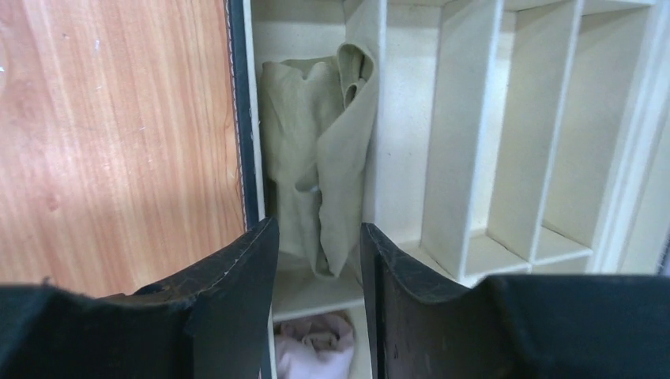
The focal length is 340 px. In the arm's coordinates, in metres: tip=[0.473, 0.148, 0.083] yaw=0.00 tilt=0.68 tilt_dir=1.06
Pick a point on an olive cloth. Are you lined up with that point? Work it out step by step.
Olive cloth: pixel (319, 92)
Where the gripper would land, going straight down: (313, 222)
Gap right in the image ≈ 0.007 m
Gap up in the image ≈ 0.057 m
Image right, in the arm's axes = (cos(yaw), sin(yaw)) = (cos(0.00), sin(0.00)) = (1.000, 0.000)
Image up, in the arm's axes = (-sin(yaw), cos(yaw)) = (0.000, 1.000)
Move = gap right * image right + gap up * image up = 0.007 * (1.000, 0.000) + 0.057 * (0.000, 1.000) = (0.007, 0.057) m
Goal = tip + move = (0.473, 0.148) + (0.007, 0.057) = (0.480, 0.205) m
Length of the move = sqrt(0.007^2 + 0.057^2) = 0.057 m
Lined up (within 0.02 m)? 0.057 >= 0.02, so no
